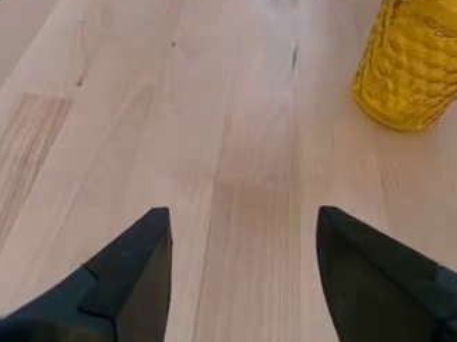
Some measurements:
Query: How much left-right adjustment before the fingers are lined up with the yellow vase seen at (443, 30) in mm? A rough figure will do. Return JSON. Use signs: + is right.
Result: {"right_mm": 120}
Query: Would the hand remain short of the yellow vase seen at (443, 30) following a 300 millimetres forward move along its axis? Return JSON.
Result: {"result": false}
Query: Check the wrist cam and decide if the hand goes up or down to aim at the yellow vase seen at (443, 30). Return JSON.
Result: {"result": "up"}
